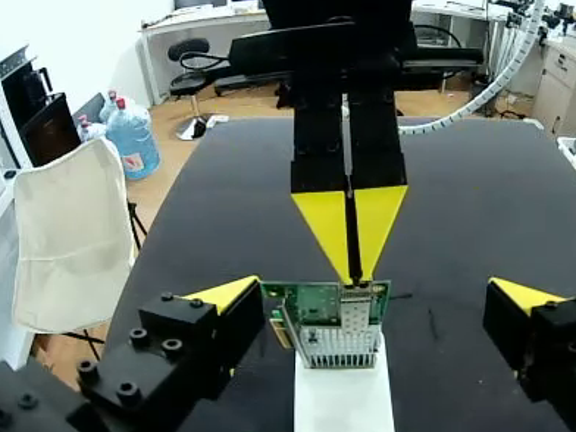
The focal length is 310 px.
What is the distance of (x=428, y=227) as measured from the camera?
1.143 ft

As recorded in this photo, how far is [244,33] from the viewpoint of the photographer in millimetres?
2523

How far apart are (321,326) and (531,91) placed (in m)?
2.582

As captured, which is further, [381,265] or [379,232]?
[381,265]

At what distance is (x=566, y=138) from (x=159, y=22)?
3205 millimetres

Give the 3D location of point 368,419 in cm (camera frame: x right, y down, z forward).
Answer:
(5.1, 17.0, 20.9)

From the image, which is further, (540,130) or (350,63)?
(540,130)

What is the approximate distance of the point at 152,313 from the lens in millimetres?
76

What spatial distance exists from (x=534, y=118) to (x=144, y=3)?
3249 mm

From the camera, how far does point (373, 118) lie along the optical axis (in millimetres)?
130

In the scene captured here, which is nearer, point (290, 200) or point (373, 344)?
point (373, 344)

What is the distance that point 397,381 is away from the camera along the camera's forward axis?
9.28 inches

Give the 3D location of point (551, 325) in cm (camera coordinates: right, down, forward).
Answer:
(6.3, 3.2, 5.4)

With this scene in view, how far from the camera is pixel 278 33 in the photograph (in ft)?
0.410

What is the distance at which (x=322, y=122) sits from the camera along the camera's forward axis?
135 mm

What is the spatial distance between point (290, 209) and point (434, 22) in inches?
98.15

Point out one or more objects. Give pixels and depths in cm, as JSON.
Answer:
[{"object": "rack", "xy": [343, 407], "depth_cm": 22.0}]

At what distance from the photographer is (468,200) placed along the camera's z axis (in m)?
0.365
